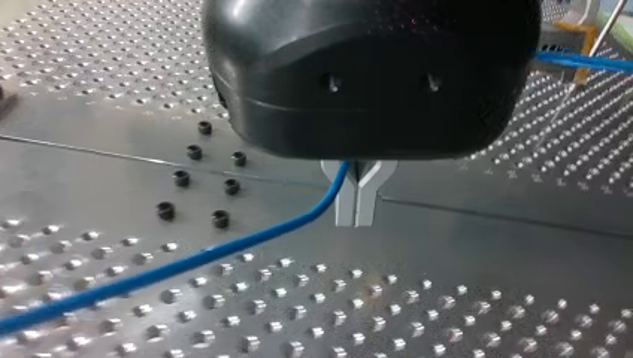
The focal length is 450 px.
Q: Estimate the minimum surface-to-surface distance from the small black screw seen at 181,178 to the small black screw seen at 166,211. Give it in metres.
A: 0.021
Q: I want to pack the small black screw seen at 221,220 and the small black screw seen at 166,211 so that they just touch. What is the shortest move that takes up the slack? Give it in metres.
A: 0.021
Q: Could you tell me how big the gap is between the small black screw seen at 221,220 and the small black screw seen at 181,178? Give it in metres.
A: 0.033
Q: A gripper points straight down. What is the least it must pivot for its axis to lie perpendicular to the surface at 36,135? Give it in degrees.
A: 0
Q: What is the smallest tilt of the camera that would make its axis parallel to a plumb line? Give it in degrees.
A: 53
